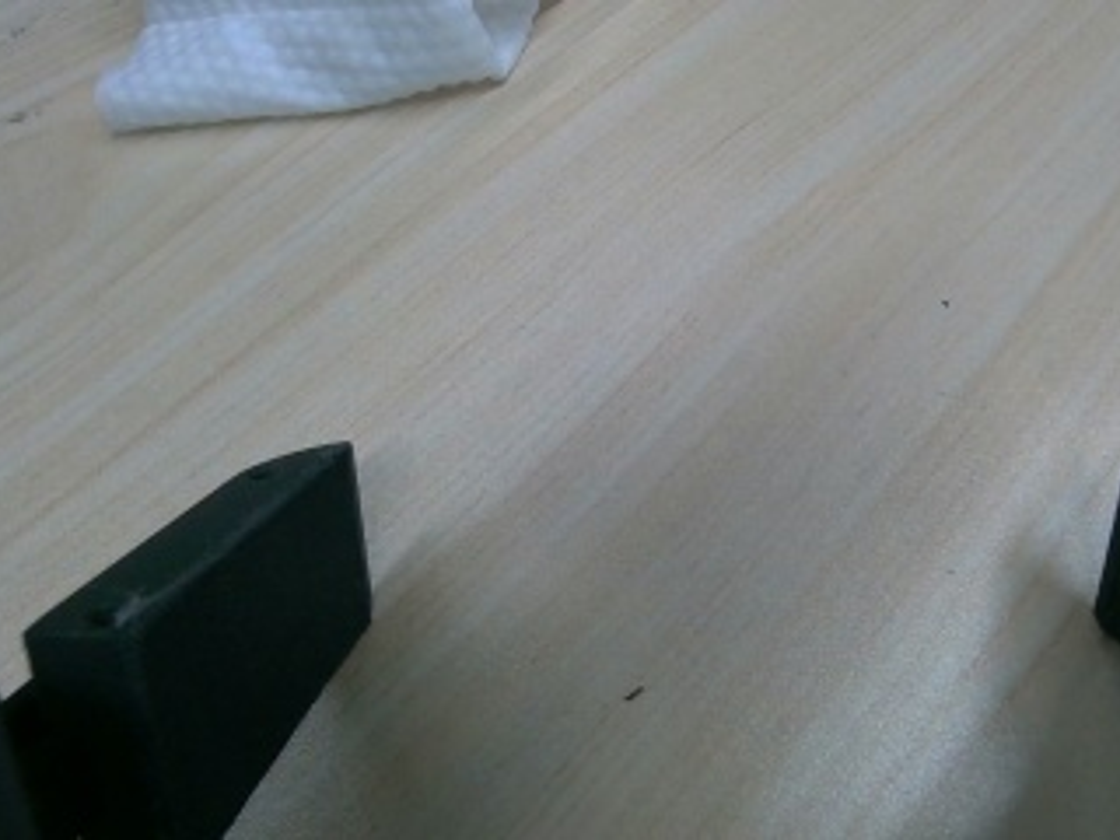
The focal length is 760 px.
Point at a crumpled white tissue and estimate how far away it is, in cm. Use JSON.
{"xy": [316, 61], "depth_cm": 13.1}
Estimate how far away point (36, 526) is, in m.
0.103
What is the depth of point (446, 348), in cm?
11.6
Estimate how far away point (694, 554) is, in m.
0.102
